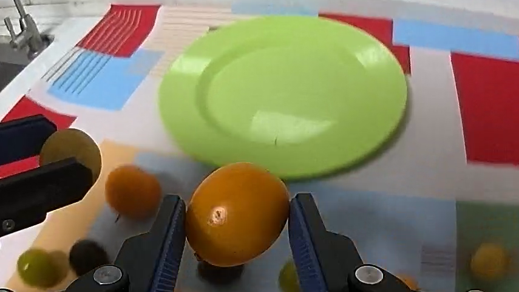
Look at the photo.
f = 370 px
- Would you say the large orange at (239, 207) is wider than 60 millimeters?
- No.
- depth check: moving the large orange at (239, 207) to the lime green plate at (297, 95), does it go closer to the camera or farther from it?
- Farther.
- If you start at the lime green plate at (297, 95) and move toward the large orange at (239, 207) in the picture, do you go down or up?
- Down.
